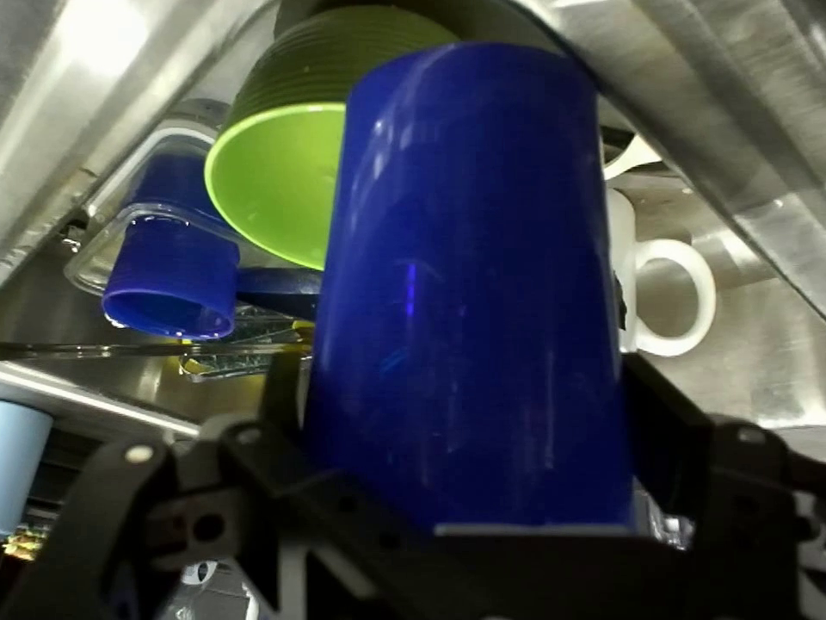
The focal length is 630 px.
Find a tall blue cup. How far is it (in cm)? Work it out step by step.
Pixel: (467, 215)
Endpoints: (321, 287), (609, 285)
Span in pixels = sqrt((609 - 321)^2 + (287 - 285)^2) = 288 px
Actual span: about 6.3 cm
Distance from the camera = focal length * actual span / span in pixels = 630 * 6.3 / 288 = 13.8 cm
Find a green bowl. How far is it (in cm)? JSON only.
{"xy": [282, 181], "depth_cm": 30.8}
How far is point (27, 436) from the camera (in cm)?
58.0
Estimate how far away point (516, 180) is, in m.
0.133
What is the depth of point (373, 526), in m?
0.087
